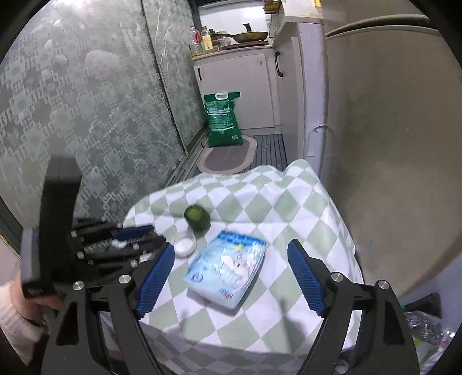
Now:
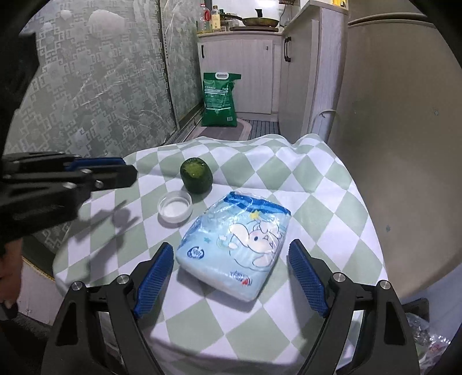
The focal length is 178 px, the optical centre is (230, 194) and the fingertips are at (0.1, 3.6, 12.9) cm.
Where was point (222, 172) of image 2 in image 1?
[217, 212]
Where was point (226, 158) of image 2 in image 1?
[220, 200]
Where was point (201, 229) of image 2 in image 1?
[201, 260]
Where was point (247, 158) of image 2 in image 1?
[237, 198]
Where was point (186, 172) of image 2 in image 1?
[188, 217]
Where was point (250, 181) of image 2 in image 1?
[239, 217]
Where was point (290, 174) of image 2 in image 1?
[271, 208]
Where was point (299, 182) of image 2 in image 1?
[279, 214]
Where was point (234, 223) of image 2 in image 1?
[224, 255]
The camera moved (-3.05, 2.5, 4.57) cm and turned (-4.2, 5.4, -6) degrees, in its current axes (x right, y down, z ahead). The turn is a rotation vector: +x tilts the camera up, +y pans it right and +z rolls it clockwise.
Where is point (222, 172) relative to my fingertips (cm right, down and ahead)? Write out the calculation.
Match in image 1: (217, 212)
Lens distortion: small
Corrected for the turn = (217, 212) rotated by (4.2, -5.4, 6) degrees = (199, 197)
Parallax in y = 197 − 172 = 25 px
Pixels from centre = 197 − 194 = 3 px
Depth = (focal length × move down − pixels from centre × move ahead) / parallax = (178 × 2.5 − 3 × 4.57) / 25 = (445 − 13.71) / 25 = 431.29 / 25 = 17.3 cm
Right of the camera = (x − centre x) × depth / focal length = (222 − 230) × 17.3 / 178 = -0.8 cm
Down from the camera = (y − centre y) × depth / focal length = (172 − 194) × 17.3 / 178 = -2.1 cm
From the fingertips = (right, down, depth) − fingertips = (-0.8, -2.1, 17.3) − (0.1, 3.6, 12.9) = (-0.9, -5.7, 4.4) cm
Between the fingers? no
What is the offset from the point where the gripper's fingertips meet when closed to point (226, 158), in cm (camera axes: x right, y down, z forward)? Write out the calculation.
Match in image 1: (220, 200)
Lens distortion: small
Corrected for the turn = (220, 200) rotated by (4.2, -5.4, 6) degrees = (203, 185)
Parallax in y = 185 − 158 = 27 px
Pixels from centre = 185 − 194 = -9 px
Depth = (focal length × move down − pixels from centre × move ahead) / parallax = (178 × 2.5 − (-9) × 4.57) / 27 = (445 − (-41.13)) / 27 = 486.13 / 27 = 18.0 cm
Right of the camera = (x − centre x) × depth / focal length = (226 − 230) × 18.0 / 178 = -0.4 cm
Down from the camera = (y − centre y) × depth / focal length = (158 − 194) × 18.0 / 178 = -3.6 cm
From the fingertips = (right, down, depth) − fingertips = (-0.4, -3.6, 18.0) − (0.1, 3.6, 12.9) = (-0.5, -7.2, 5.1) cm
Between the fingers? no
